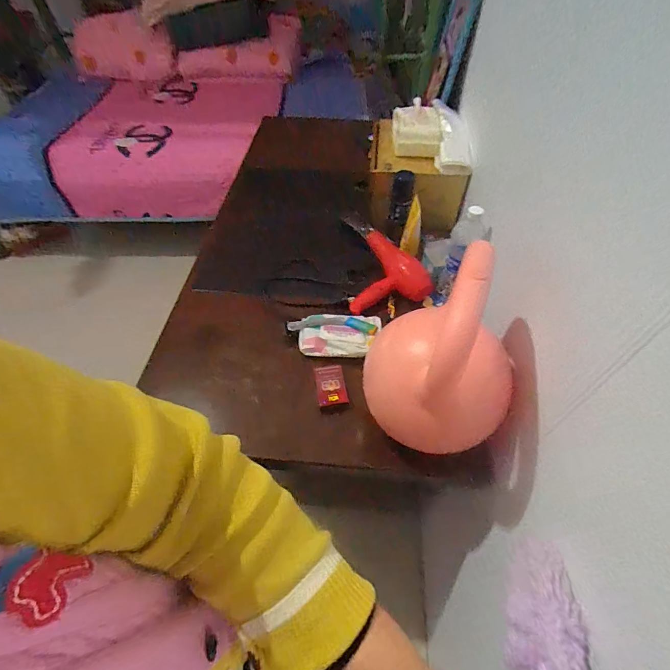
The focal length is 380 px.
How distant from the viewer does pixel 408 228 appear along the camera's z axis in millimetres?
992

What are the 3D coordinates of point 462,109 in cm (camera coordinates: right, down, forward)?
(35.0, -62.0, 103.4)

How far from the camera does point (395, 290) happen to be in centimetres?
89.7

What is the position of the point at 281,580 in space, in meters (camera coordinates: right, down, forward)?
(-0.039, 0.177, 0.273)

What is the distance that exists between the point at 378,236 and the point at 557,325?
56.8cm

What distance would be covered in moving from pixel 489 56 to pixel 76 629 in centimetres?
124.7

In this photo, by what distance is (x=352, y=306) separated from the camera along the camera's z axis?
0.893 meters

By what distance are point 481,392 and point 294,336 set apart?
410 mm

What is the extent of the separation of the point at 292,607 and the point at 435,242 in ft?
2.903

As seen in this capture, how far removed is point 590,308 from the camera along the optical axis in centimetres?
103.1

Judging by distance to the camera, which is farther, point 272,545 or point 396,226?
point 396,226

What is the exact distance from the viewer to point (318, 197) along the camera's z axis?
117.1 centimetres

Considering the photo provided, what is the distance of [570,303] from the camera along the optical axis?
106.6 centimetres

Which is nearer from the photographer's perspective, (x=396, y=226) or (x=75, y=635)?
(x=75, y=635)

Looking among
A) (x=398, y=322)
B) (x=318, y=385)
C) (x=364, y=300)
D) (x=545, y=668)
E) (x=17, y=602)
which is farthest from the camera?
(x=364, y=300)

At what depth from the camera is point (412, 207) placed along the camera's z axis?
0.956 metres

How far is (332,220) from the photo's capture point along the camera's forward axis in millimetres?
1186

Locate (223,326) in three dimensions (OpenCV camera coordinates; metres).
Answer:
(-0.272, -0.023, 0.922)

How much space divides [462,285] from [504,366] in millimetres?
227

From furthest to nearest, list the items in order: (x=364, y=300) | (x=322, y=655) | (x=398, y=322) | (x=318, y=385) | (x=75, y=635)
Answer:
(x=364, y=300) → (x=318, y=385) → (x=398, y=322) → (x=322, y=655) → (x=75, y=635)

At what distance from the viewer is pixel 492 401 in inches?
24.20

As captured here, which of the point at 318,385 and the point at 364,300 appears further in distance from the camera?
the point at 364,300

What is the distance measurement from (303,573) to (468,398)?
1.409 feet
